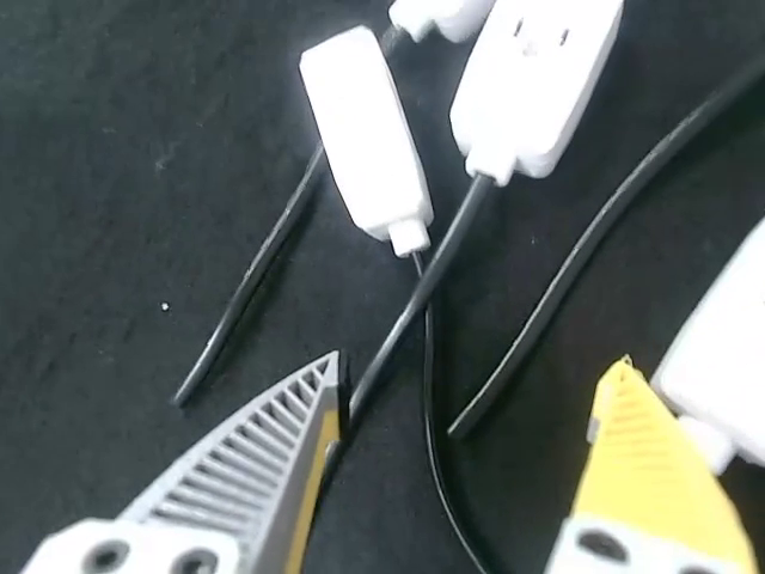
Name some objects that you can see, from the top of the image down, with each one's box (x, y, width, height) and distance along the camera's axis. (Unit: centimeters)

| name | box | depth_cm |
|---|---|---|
| black cable | [171, 26, 238, 381] | 16.9 |
| black cable | [448, 55, 317, 383] | 13.9 |
| black cable | [317, 175, 178, 338] | 14.9 |
| black cable | [412, 254, 78, 320] | 14.4 |

